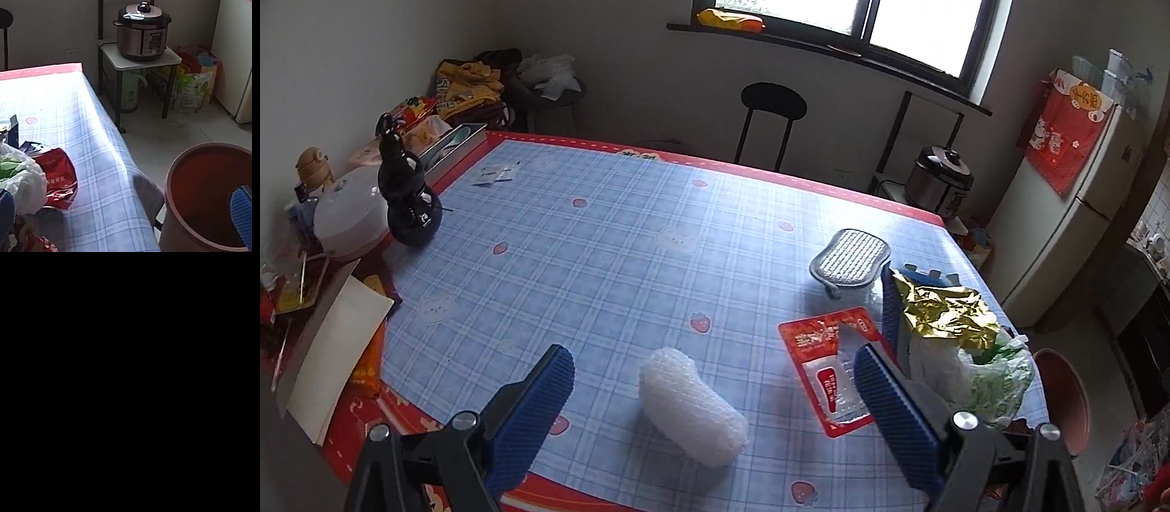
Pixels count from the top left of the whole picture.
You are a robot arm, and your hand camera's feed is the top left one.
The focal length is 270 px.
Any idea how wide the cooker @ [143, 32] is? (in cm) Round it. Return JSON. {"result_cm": 26}
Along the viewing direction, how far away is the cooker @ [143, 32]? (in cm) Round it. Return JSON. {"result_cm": 129}
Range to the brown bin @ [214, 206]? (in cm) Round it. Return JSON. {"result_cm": 63}
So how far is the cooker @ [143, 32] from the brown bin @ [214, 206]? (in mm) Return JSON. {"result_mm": 927}
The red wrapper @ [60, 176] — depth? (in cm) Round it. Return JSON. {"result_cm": 39}
